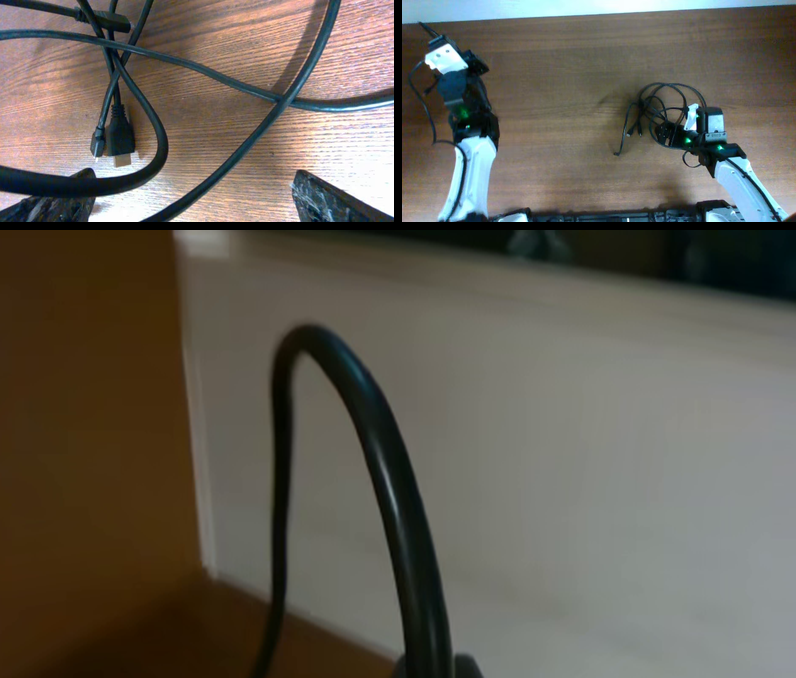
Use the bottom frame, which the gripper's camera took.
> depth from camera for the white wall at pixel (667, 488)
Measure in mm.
385
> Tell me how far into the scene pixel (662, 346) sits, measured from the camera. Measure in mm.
364
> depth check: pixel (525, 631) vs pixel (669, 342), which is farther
pixel (525, 631)
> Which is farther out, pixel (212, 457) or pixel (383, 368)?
pixel (212, 457)
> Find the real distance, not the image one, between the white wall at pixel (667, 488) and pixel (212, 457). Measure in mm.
457
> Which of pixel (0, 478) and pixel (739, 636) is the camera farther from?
pixel (0, 478)
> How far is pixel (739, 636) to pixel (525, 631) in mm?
172
